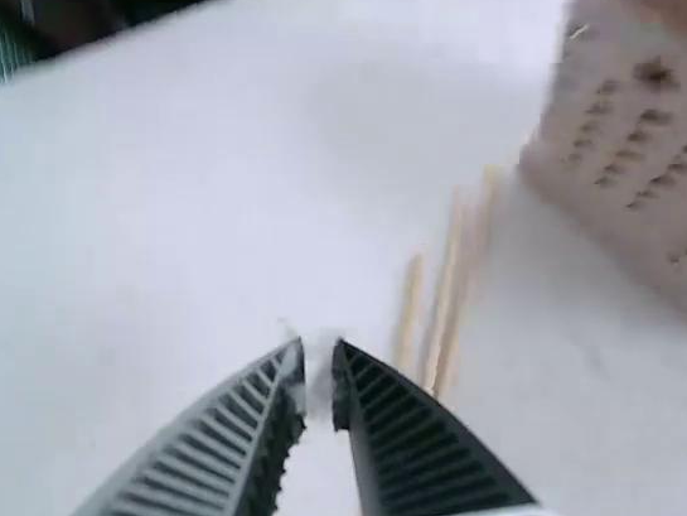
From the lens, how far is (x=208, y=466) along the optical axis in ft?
0.29

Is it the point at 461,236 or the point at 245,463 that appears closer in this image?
the point at 245,463

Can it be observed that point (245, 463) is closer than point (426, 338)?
Yes

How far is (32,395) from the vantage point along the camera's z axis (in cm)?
30.9

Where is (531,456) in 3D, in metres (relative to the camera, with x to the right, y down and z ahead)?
(0.090, 0.095, 0.281)

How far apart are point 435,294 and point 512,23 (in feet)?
0.51

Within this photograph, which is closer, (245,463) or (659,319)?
(245,463)

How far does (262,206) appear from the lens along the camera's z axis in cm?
31.0

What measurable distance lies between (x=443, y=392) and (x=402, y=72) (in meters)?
0.17

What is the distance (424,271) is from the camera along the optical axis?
11.82 inches

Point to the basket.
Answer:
(653, 145)

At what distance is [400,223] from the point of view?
304mm

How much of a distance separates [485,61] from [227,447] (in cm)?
27.5

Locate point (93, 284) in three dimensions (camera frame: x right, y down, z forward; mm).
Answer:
(-138, 15, 314)

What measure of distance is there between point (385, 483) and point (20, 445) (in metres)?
0.29

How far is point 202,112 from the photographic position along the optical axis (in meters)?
0.32

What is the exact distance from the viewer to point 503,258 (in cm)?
29.5

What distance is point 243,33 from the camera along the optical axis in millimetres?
323
